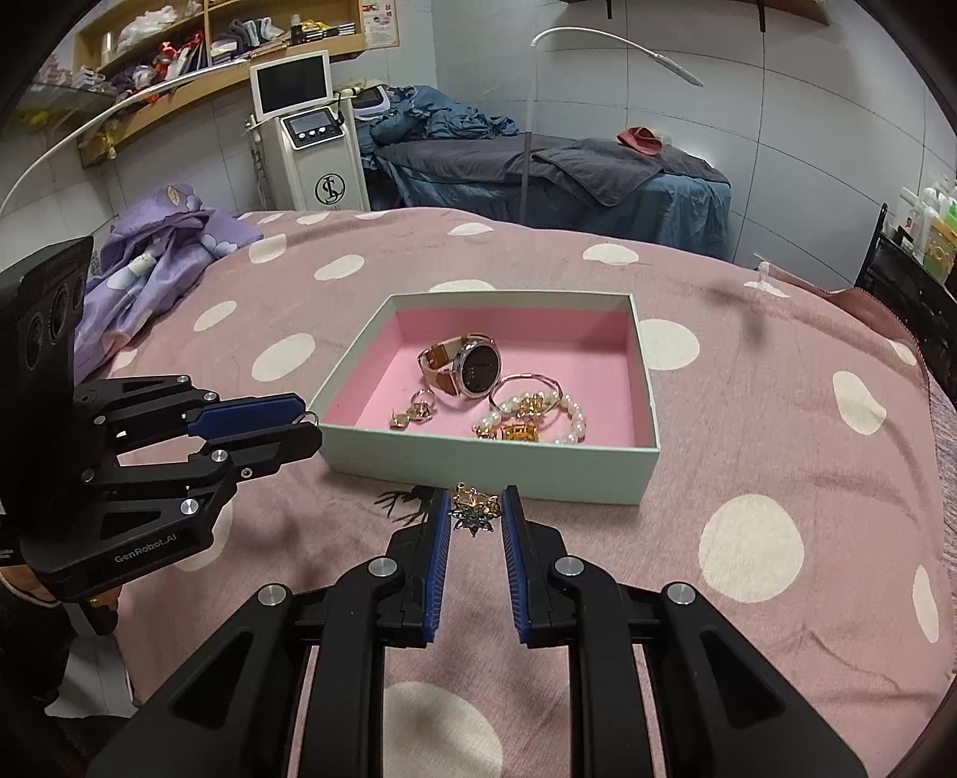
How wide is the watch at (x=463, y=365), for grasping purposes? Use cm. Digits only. 5.5
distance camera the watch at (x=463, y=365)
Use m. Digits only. 0.244
